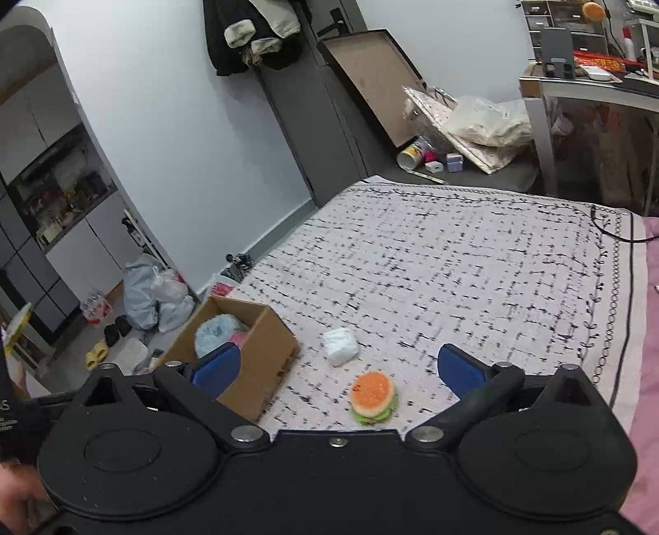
Which of the spot at (171, 82) and the spot at (429, 236) is at the front, depth-wise? Answer: spot at (429, 236)
What distance is the spot at (490, 240) from the camera at, in millimetres? Answer: 457
From this vantage point, how far off is the spot at (214, 71), in millimetres? Answer: 1242
Tell me whether the spot at (466, 314) is closer to the camera than the spot at (387, 269). Answer: Yes
